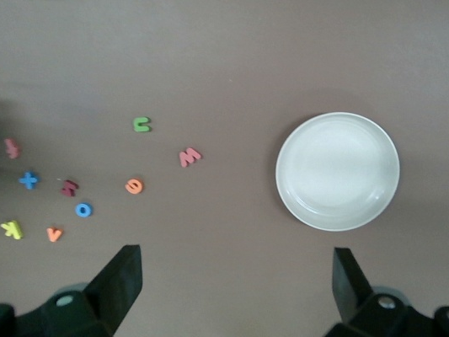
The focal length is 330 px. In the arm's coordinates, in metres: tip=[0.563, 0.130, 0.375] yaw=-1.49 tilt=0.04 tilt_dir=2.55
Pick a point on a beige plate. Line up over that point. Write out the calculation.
Beige plate: at (337, 173)
Spot straight below the gripper: (258, 138)
Offset right in the image ≈ 0.132 m
Offset up in the image ≈ -0.058 m
Image right, in the arm's axes = (cos(yaw), sin(yaw)) = (cos(-1.49), sin(-1.49)) = (0.081, -0.997)
Image up, in the arm's axes = (-sin(yaw), cos(yaw)) = (0.997, 0.081)
Move = offset right · image right + offset up · image up = 0.132 · (0.081, -0.997) + (-0.058) · (0.997, 0.081) = (-0.047, -0.136) m
New position = tip + move = (0.563, 0.130) + (-0.047, -0.136) = (0.516, -0.006) m
Length of the move = √((-0.047)² + (-0.136)²) = 0.144 m
Lined up to begin with (within 0.02 m)? 0.144 ≥ 0.02, so no
